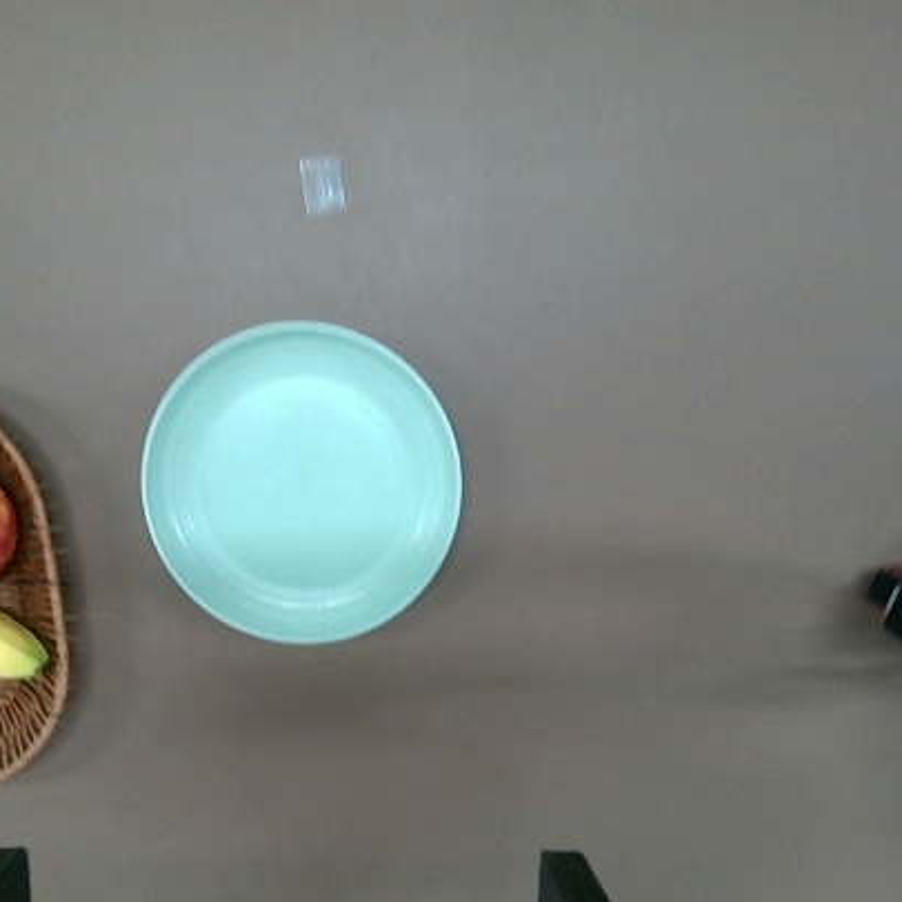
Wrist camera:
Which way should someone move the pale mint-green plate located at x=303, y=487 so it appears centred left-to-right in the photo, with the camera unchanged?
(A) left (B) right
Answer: B
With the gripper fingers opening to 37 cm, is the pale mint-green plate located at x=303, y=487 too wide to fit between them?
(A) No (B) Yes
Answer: A
